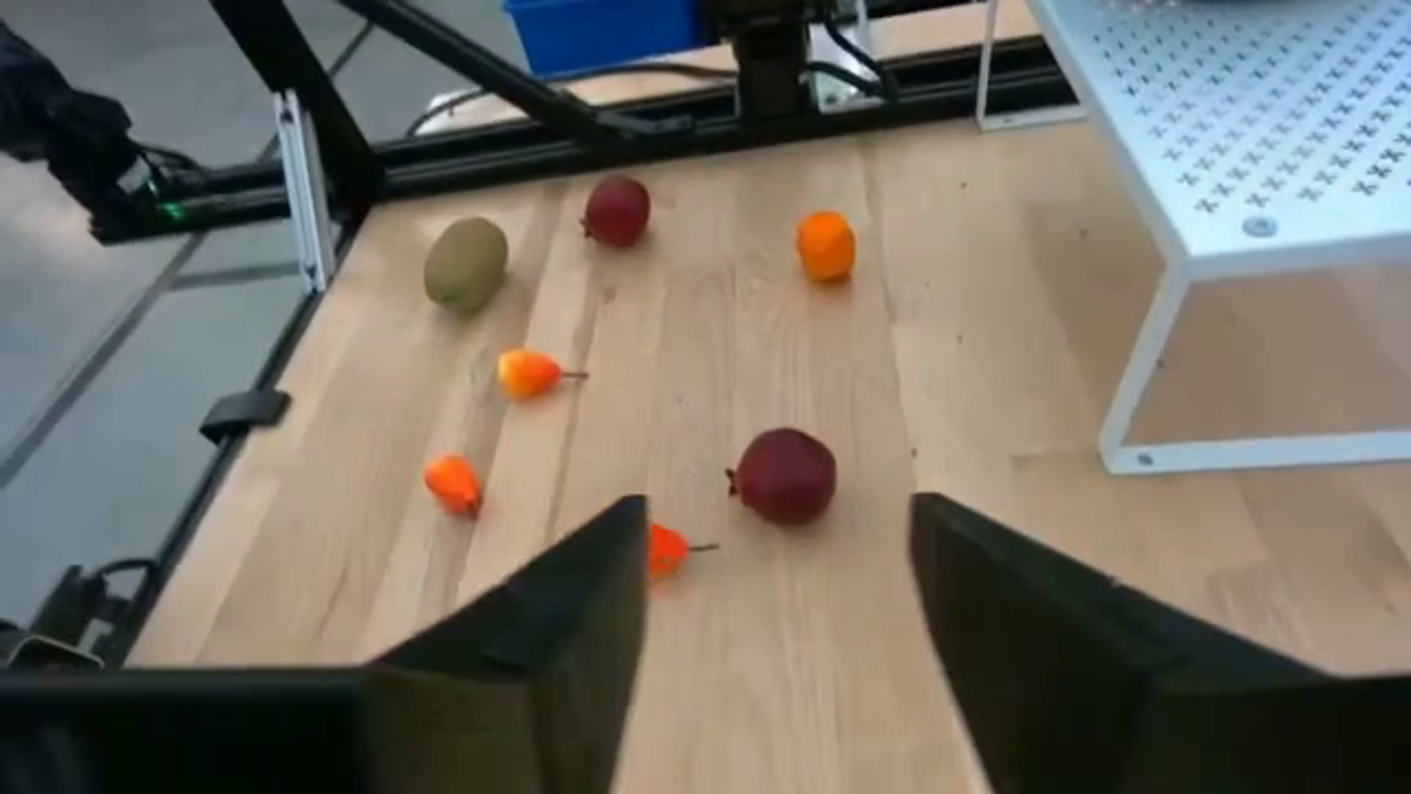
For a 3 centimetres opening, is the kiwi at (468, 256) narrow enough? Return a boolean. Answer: false
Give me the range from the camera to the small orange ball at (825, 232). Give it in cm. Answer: 43.6 centimetres
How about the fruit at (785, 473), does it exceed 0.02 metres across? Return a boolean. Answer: true
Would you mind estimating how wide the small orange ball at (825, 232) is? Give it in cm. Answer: 3.5 centimetres
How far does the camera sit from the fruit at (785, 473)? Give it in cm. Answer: 32.6 centimetres
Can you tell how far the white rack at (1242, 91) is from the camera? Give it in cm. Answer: 28.0 centimetres
